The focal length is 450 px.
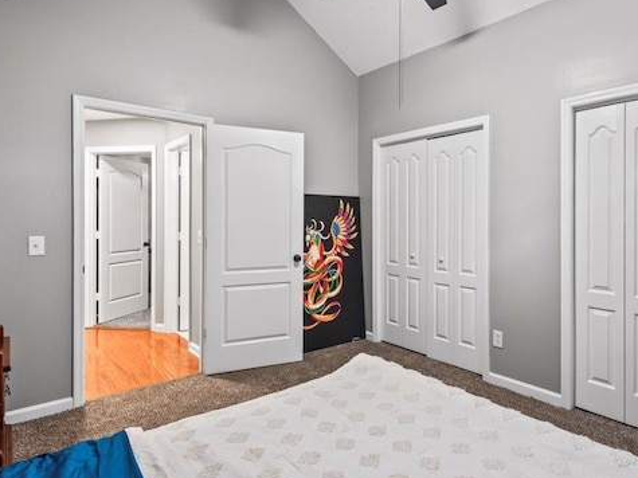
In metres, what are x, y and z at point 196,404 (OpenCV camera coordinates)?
(-0.79, 1.08, 3.00)

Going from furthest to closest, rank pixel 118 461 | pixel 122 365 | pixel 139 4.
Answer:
pixel 122 365, pixel 139 4, pixel 118 461

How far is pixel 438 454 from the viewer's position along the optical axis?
1.26 meters

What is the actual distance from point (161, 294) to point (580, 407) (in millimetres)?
4077

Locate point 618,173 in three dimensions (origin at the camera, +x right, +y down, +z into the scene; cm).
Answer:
(178, -39, 259)

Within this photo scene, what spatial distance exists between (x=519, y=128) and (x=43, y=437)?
351cm

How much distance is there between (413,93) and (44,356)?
11.1ft

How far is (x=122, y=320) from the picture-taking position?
5652 mm

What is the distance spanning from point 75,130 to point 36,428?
70.9 inches

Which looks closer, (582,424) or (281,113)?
(582,424)

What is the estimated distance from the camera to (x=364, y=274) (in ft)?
14.7

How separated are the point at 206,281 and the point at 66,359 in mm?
1034

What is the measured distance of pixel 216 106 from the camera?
3.62m

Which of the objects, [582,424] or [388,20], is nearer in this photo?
[582,424]

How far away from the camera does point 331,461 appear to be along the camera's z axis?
49.2 inches

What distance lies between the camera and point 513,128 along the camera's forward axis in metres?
3.14

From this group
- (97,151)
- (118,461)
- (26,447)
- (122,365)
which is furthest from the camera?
(97,151)

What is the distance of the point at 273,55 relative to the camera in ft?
12.9

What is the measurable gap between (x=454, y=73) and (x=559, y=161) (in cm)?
117

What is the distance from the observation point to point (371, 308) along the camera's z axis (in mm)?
4425

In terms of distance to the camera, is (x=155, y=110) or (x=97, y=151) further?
(x=97, y=151)

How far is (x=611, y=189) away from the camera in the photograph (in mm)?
2622

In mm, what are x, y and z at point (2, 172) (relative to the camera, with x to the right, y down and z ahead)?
(-1831, -384, 2764)
